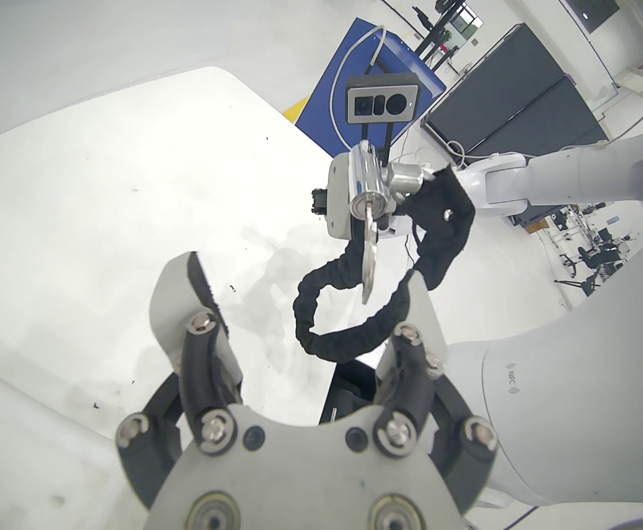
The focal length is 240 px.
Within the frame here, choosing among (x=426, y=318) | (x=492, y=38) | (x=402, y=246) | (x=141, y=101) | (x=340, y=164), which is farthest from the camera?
(x=492, y=38)

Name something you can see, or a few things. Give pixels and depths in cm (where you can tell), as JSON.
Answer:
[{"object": "lock", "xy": [369, 200], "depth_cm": 11.7}, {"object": "key", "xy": [369, 261]}]

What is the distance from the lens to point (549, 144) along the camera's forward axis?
298.1 cm

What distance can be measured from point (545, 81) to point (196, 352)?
14.909ft

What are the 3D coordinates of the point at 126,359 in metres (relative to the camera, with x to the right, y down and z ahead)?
(-0.203, 0.101, 0.260)

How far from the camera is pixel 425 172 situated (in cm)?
12.9

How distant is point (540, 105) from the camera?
277.5 cm

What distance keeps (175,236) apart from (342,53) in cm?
104.2

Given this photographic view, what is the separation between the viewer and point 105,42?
4.010ft

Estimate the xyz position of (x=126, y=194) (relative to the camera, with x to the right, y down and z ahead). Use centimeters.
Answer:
(-26.7, -11.0, 34.3)

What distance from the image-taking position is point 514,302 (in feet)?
8.334

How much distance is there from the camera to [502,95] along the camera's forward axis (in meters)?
2.931

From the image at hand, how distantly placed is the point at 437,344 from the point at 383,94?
21.7 cm

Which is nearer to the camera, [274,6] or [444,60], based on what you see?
[274,6]

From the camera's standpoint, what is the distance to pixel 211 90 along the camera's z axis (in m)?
0.549

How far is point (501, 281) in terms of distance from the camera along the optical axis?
2.575m

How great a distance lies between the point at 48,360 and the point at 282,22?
3.916 metres

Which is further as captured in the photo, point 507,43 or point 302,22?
point 302,22
